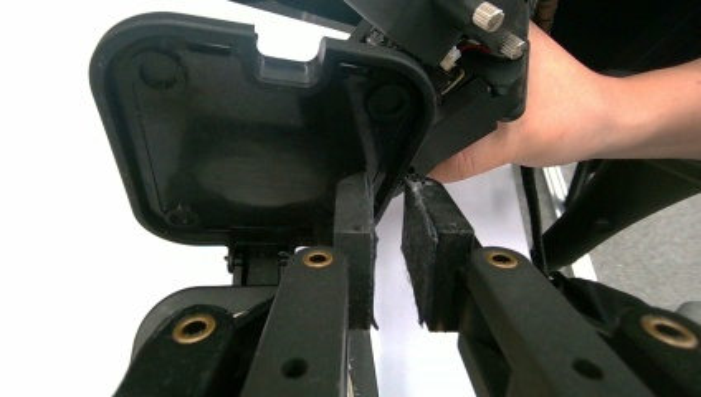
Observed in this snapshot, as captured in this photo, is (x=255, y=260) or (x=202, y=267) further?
(x=202, y=267)

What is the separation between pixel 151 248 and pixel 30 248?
0.180ft

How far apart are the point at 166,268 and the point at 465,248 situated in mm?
174

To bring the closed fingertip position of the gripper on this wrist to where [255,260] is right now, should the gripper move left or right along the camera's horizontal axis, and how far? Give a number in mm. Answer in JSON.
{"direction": "left", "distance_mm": 40}

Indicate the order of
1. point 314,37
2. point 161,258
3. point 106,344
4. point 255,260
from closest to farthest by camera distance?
point 255,260 → point 106,344 → point 161,258 → point 314,37

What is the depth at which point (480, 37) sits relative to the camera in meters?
0.110

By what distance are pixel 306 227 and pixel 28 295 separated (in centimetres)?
15.9

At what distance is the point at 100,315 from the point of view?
0.573ft

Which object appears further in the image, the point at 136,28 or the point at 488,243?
the point at 488,243

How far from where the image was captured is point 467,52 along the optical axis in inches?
4.91

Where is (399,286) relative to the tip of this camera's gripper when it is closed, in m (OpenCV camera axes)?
(0.021, 0.053, 0.114)

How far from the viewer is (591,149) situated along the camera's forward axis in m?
0.169

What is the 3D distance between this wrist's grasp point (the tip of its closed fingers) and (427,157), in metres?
0.038

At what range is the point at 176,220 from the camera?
0.095 meters

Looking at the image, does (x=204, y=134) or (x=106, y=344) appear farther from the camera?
(x=106, y=344)

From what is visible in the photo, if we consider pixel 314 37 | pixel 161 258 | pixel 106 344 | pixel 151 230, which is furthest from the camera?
pixel 314 37

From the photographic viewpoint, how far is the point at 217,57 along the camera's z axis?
0.205 ft

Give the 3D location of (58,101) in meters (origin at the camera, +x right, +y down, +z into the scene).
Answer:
(-0.184, -0.061, 0.224)

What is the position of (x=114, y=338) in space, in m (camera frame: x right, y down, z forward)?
(-0.114, 0.067, 0.172)

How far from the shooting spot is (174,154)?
0.256ft

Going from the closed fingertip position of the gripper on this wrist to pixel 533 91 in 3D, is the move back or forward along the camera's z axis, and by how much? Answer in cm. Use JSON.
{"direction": "forward", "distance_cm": 3.7}

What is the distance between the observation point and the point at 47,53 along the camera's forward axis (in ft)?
0.784

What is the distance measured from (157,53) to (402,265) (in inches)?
7.78

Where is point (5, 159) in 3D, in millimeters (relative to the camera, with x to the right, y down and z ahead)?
(-192, -22, 199)

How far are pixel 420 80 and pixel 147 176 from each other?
0.064 m

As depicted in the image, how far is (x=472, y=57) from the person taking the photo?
124mm

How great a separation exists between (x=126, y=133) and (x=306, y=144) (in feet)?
0.125
